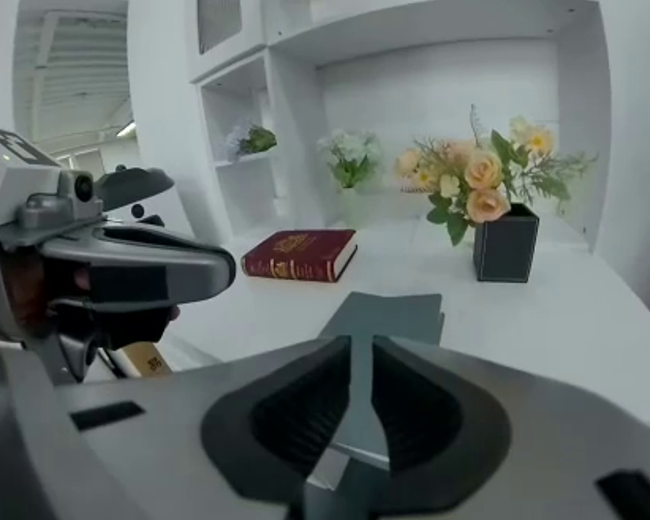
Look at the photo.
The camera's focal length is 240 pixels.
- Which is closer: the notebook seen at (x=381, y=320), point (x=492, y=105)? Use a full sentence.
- Between the notebook seen at (x=381, y=320) and point (x=492, y=105), the lens is nearest to the notebook seen at (x=381, y=320).
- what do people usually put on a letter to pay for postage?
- a stamp
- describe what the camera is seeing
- A gripper's dark jaws point at a white desk with a dark red book, a grey flat item and flower arrangements, with another gripper-like device at left.
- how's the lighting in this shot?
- bright and fairly even
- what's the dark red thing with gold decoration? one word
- book
